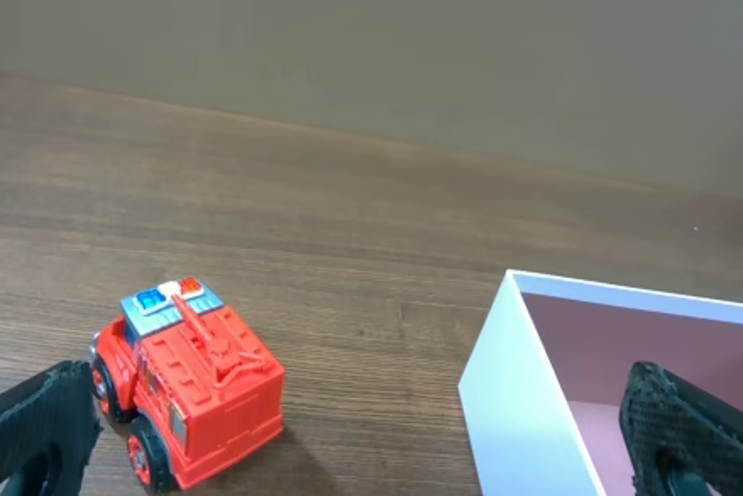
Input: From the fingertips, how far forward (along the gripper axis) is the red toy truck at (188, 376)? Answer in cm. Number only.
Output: 8.0
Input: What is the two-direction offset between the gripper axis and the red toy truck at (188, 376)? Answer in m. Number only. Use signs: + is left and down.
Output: [0.062, 0.076]
